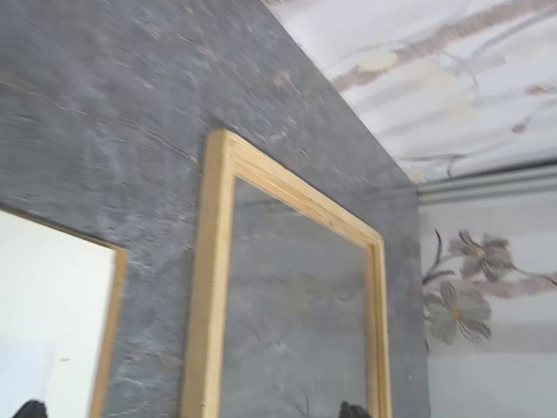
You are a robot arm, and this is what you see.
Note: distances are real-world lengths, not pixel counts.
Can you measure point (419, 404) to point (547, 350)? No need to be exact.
23cm.
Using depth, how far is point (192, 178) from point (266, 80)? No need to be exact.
16cm.
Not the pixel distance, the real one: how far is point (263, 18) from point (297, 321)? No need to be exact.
28cm.
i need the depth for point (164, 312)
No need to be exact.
27cm.
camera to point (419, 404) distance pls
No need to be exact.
69cm.
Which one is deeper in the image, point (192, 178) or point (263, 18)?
Point (263, 18).
